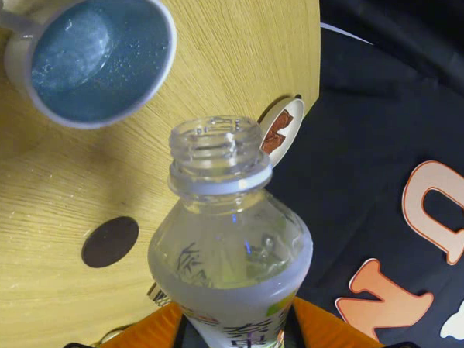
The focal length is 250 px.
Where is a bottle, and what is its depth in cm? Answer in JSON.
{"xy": [231, 243], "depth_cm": 8.2}
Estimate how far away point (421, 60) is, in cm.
63.9
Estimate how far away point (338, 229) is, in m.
0.638
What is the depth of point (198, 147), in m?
0.075
